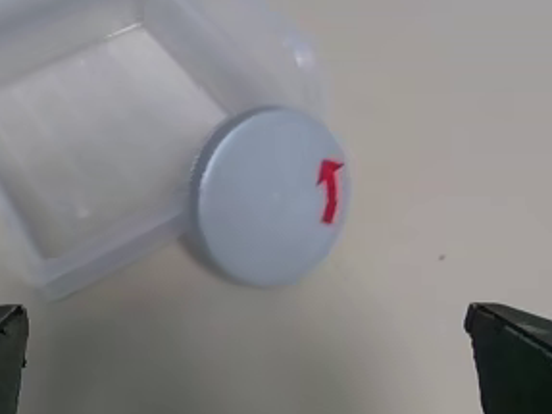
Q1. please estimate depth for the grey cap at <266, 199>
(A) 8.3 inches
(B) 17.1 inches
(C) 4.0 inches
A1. (A)

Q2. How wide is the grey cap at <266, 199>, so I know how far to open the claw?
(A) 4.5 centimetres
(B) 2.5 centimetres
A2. (A)

